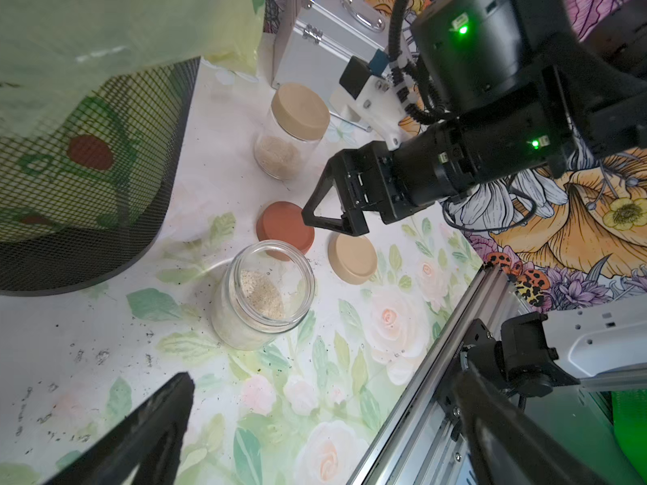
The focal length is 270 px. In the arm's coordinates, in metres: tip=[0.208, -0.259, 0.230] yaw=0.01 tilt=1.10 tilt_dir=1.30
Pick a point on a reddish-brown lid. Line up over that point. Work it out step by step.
Reddish-brown lid: pixel (279, 224)
Where the gripper would land: (216, 406)
Offset right in the image ~ 0.038 m
Offset up in the image ~ 0.201 m
Image right, in the arm's axes = (cos(yaw), sin(yaw)) = (cos(0.01), sin(0.01)) = (1.000, 0.010)
Image up, in the arm's axes = (-sin(yaw), cos(yaw)) = (-0.010, 1.000)
Move = offset right * image right + offset up * image up = 0.038 * (1.000, 0.010) + 0.201 * (-0.010, 1.000) = (0.036, 0.201) m
New position = tip + move = (0.208, -0.259) + (0.036, 0.201) = (0.244, -0.058) m
Length of the move = sqrt(0.036**2 + 0.201**2) = 0.204 m
Lined up before moving (within 0.02 m)? 0.204 >= 0.02, so no
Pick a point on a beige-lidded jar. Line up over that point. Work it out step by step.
Beige-lidded jar: pixel (295, 127)
Where the gripper would land: (216, 406)
Offset right in the image ~ 0.024 m
Offset up in the image ~ 0.300 m
Image right, in the arm's axes = (cos(yaw), sin(yaw)) = (cos(0.01), sin(0.01)) = (1.000, 0.010)
Image up, in the arm's axes = (-sin(yaw), cos(yaw)) = (-0.010, 1.000)
Move = offset right * image right + offset up * image up = 0.024 * (1.000, 0.010) + 0.300 * (-0.010, 1.000) = (0.021, 0.300) m
New position = tip + move = (0.208, -0.259) + (0.021, 0.300) = (0.229, 0.041) m
Length of the move = sqrt(0.021**2 + 0.300**2) = 0.301 m
Lined up before moving (within 0.02 m)? 0.301 >= 0.02, so no
